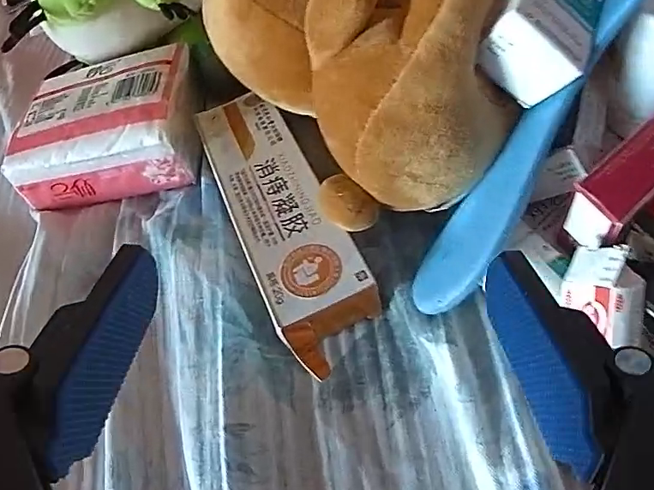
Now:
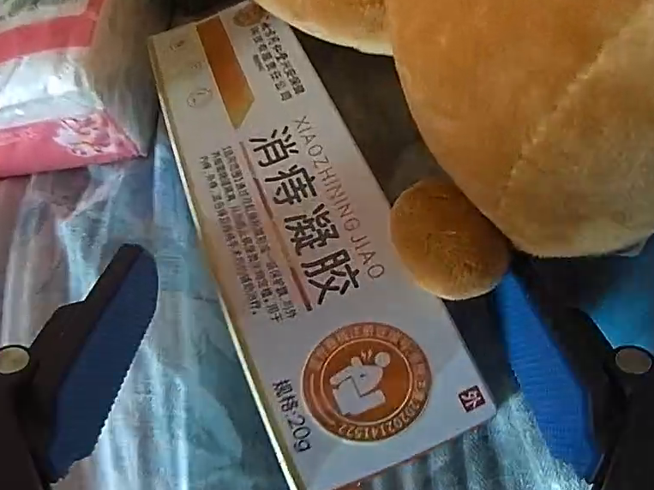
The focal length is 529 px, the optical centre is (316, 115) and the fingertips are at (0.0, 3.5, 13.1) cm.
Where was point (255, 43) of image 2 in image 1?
[256, 115]
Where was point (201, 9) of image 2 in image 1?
[223, 96]
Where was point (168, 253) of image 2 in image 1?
[212, 231]
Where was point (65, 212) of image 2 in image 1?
[147, 216]
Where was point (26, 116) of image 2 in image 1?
[128, 158]
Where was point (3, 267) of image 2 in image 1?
[109, 249]
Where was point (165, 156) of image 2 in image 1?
[206, 181]
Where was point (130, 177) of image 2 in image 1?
[186, 195]
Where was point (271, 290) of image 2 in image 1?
[265, 233]
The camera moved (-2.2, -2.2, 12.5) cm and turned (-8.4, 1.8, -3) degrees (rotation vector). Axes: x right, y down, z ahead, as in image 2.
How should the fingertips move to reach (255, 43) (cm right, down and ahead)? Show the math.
Match in image 1: (256, 115)
Lens distortion: too large to triangulate
Depth ≈ 15.9 cm
Right of the camera = (x - centre x) · depth / focal length = (255 - 316) · 15.9 / 529 = -1.8 cm
Down from the camera = (y - centre y) · depth / focal length = (43 - 115) · 15.9 / 529 = -2.2 cm
From the fingertips = (right, down, depth) - fingertips = (-1.8, -2.2, 15.9) - (0.0, 3.5, 13.1) = (-1.8, -5.7, 2.8) cm
Between the fingers? no
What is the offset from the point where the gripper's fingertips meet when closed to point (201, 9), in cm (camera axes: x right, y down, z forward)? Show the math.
Match in image 1: (223, 96)
Lens distortion: small
With the camera's turn undone = (223, 96) rotated by (8.4, -1.8, 3) degrees = (207, 12)
Parallax in x = 207 - 201 = 6 px, too small to triangulate
Depth ≈ 19.7 cm
Right of the camera ≈ -4.4 cm
Down from the camera ≈ -4.1 cm
From the fingertips = (right, down, depth) - fingertips = (-4.4, -4.1, 19.7) - (0.0, 3.5, 13.1) = (-4.4, -7.6, 6.6) cm
Between the fingers? no
